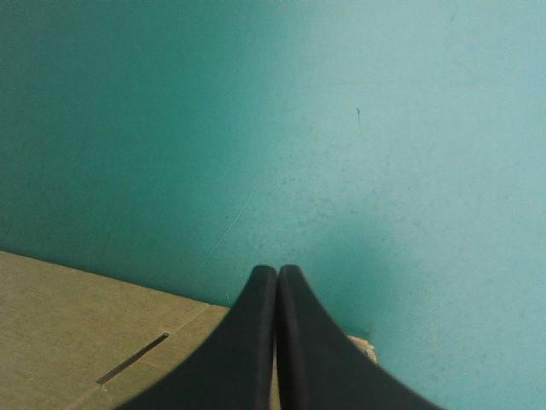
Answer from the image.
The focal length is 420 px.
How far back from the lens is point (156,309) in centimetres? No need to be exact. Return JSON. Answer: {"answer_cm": 30}
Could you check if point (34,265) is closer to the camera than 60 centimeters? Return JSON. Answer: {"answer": true}
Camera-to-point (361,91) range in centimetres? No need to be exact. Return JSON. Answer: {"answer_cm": 30}
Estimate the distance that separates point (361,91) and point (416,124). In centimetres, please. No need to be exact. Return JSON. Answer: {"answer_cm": 4}
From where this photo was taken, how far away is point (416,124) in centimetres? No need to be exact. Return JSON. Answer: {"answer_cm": 29}
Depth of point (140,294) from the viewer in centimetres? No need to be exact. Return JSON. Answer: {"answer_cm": 31}
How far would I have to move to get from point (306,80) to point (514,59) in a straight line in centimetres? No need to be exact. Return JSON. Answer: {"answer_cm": 14}
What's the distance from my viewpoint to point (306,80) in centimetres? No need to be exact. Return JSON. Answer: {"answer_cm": 31}
